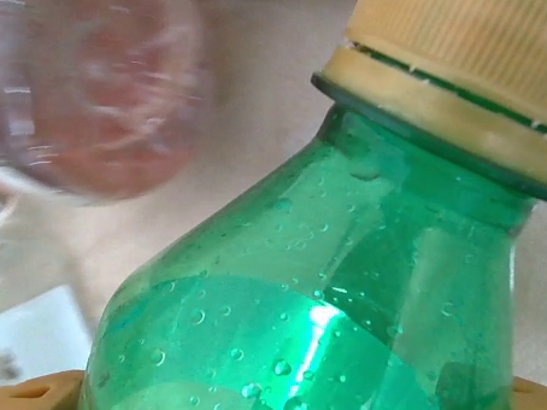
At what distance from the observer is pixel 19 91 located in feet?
0.256

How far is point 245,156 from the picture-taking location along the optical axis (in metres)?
0.130

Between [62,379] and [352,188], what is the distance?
0.062 metres

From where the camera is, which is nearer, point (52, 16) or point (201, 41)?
point (52, 16)

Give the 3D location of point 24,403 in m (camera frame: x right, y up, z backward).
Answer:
(-0.040, -0.032, -0.073)

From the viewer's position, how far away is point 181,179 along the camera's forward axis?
13.9cm

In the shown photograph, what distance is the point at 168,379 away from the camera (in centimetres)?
5.8

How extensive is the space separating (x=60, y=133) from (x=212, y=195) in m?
0.057

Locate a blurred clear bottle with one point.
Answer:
(62, 65)

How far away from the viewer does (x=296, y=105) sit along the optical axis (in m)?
0.122

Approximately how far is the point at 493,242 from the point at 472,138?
1.4 cm

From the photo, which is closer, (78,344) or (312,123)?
(312,123)

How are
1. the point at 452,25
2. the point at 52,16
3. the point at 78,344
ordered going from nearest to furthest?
the point at 452,25 < the point at 52,16 < the point at 78,344

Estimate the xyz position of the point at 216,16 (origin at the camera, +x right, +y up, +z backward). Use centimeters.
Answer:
(-1.5, 5.0, -12.7)

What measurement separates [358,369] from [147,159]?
2.59 inches

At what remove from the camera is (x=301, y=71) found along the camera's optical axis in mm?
121

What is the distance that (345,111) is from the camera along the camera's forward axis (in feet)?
0.211

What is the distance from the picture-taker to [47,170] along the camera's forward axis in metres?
0.085
